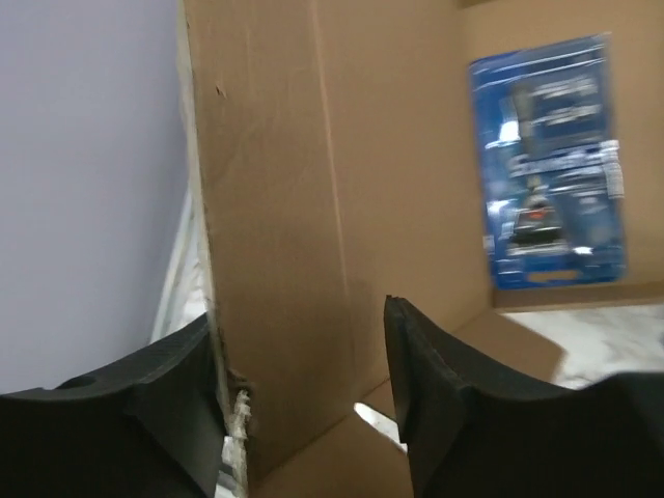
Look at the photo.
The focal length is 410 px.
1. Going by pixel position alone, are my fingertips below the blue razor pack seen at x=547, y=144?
yes
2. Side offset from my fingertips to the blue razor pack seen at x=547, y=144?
7.2 in to the right
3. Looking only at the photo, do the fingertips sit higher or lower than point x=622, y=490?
higher
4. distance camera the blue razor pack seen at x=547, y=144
13.3 in
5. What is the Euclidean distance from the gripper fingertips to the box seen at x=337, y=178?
2.0 in
